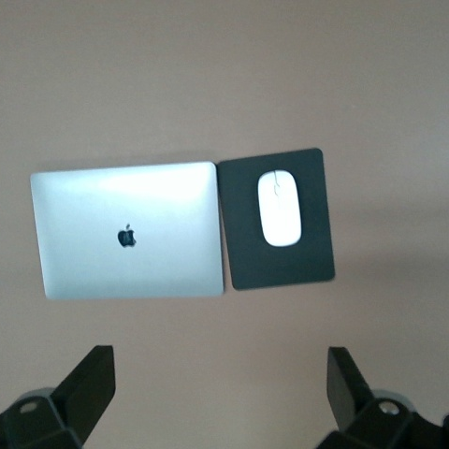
- Estimate the straight-line distance from the gripper tips to the closed silver laptop at x=128, y=231. Use centimeters. Roughly is fine.
- roughly 45 cm
- Do I correct left or right to get aligned with the mouse at x=281, y=208?
- right
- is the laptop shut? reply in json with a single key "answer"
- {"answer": "yes"}
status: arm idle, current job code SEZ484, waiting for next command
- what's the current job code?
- the current job code is SEZ484.
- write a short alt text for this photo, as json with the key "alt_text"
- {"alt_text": "a laptop next to a mouse on a mouse pad, seen from above, with two gripper fingers at the bottom"}
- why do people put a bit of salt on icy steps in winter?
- salt lowers the freezing point of water, so it helps the ice melt and makes the steps less slippery.
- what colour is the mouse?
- the mouse is white.
